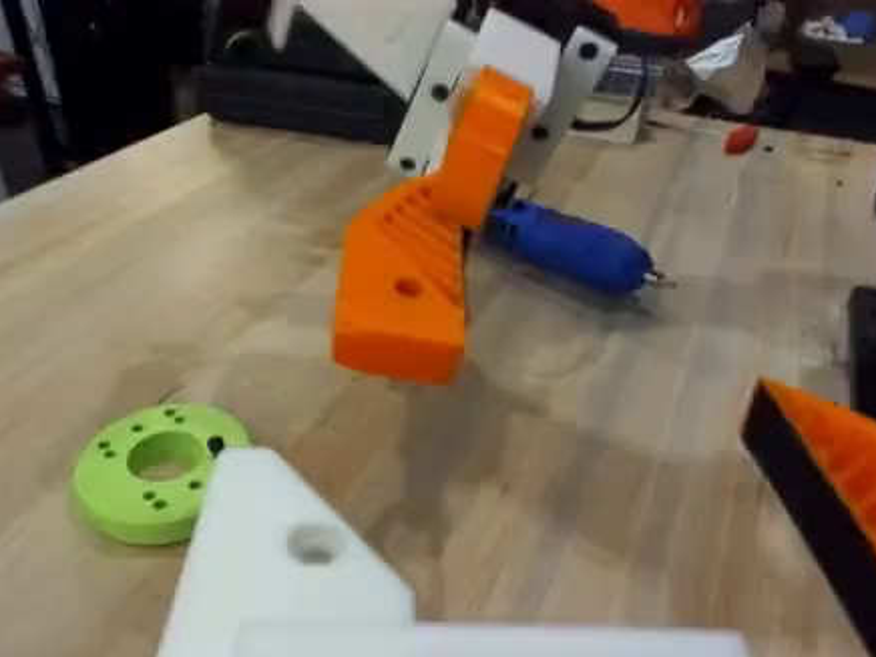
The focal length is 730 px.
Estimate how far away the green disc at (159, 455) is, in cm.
39.1
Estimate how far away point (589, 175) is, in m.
0.75
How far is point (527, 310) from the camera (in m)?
0.54
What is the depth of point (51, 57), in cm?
211.3
